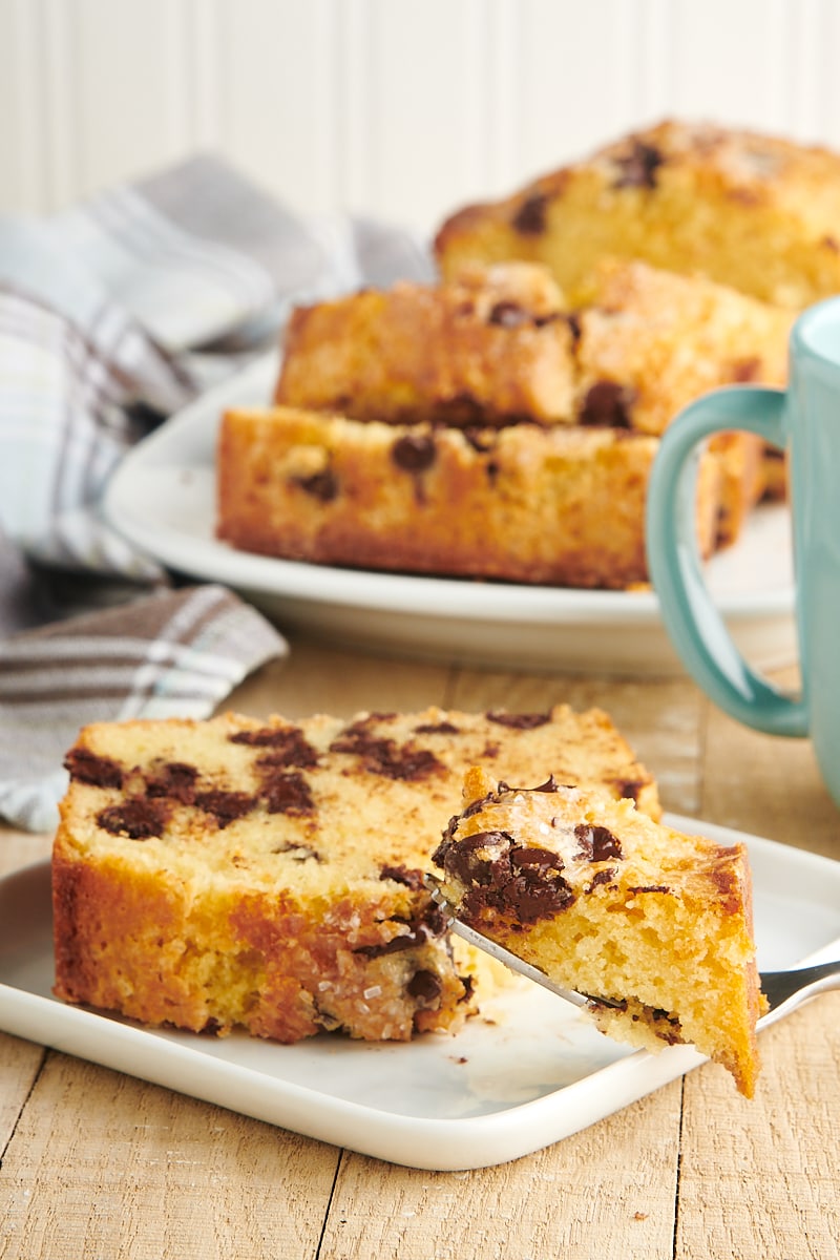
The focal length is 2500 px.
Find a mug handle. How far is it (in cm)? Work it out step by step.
Position in the image: (687, 562)
Opposite edges: (696, 401), (725, 711)
Apparent span = sqrt((725 - 696)**2 + (711 - 401)**2) = 311 px
Physical span ~ 6.5 cm
Depth = focal length * physical span / apparent span = 2500 * 6.5 / 311 = 52.3 cm
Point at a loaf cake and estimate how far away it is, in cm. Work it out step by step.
Position in the image: (285, 862)
Opposite edges: (58, 922), (648, 776)
Apparent span = sqrt((648 - 58)**2 + (922 - 776)**2) = 608 px
Physical span ~ 10.6 cm
Depth = focal length * physical span / apparent span = 2500 * 10.6 / 608 = 43.6 cm
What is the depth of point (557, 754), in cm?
47.5
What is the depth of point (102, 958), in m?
0.434
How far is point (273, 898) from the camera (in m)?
0.426
